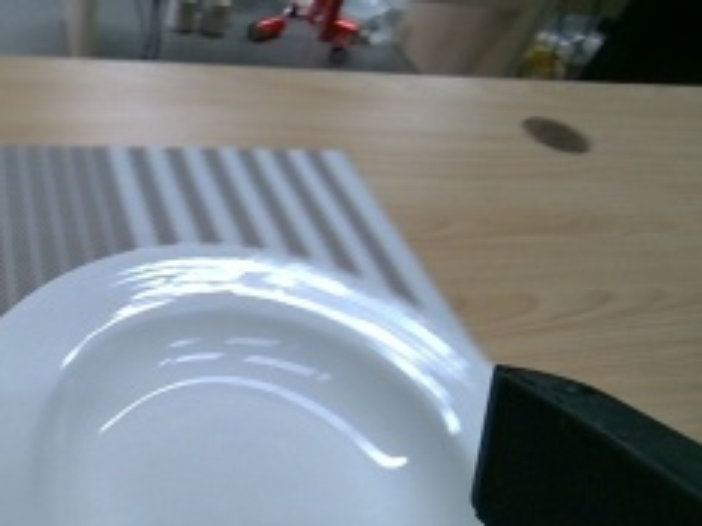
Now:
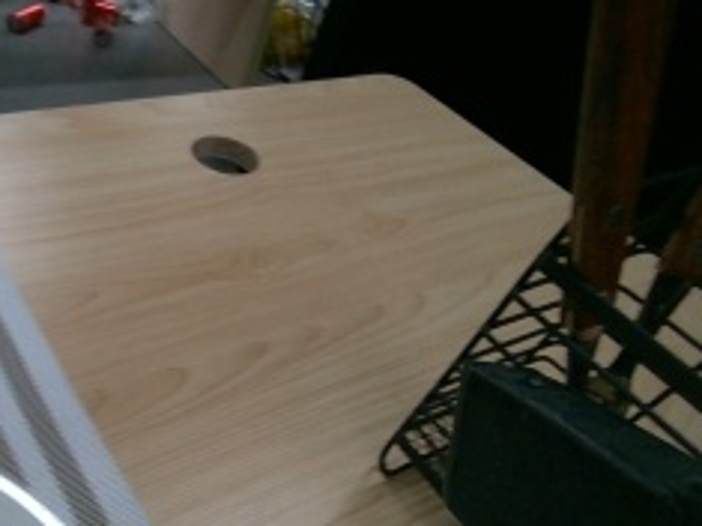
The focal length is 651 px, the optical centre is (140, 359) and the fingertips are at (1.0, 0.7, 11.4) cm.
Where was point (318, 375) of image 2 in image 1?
[666, 329]
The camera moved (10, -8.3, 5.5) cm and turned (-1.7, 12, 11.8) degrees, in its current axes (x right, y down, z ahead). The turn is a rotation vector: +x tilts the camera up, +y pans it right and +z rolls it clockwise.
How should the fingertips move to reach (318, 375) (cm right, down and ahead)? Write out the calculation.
In image 1: (666, 329)
Lens distortion: small
With the camera's turn undone = (666, 329) rotated by (1.7, -12, -11.8) degrees = (457, 234)
Shift in y = 234 - 375 = -141 px
Pixels from centre = 234 - 359 = -125 px
Depth = (focal length * move down - pixels from centre * move ahead) / shift = (651 * (-8.3) - (-125) * 5.5) / (-141) = (-5403.3 - (-687.5)) / (-141) = -4715.8 / (-141) = 33.4 cm
Right of the camera = (x - centre x) * depth / focal length = (318 - 140) * 33.4 / 651 = 9.1 cm
Down from the camera = (y - centre y) * depth / focal length = (375 - 359) * 33.4 / 651 = 0.8 cm
Offset = (right, down, depth) - fingertips = (9.1, 0.8, 33.4) - (1.0, 0.7, 11.4) = (8.1, 0.1, 22.0) cm
Between the fingers? no
